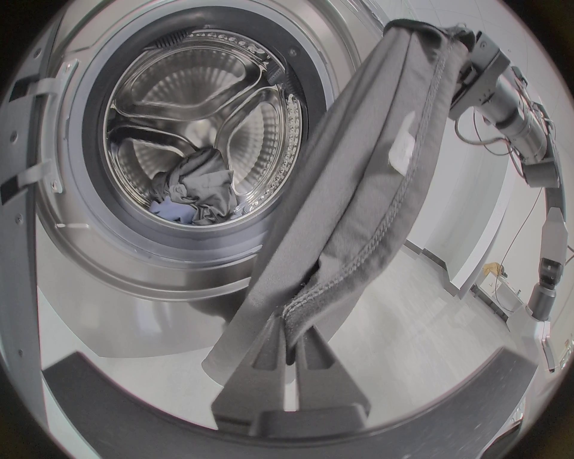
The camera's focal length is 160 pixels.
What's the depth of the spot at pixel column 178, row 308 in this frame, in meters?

0.197 meters

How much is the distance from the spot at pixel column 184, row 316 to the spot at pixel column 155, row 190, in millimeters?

243 millimeters

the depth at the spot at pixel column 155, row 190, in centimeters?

24.5 centimeters

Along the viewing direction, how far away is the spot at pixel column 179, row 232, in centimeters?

21.1 centimeters

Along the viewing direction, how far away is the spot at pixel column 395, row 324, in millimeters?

574 millimeters

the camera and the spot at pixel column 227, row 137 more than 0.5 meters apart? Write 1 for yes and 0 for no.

0

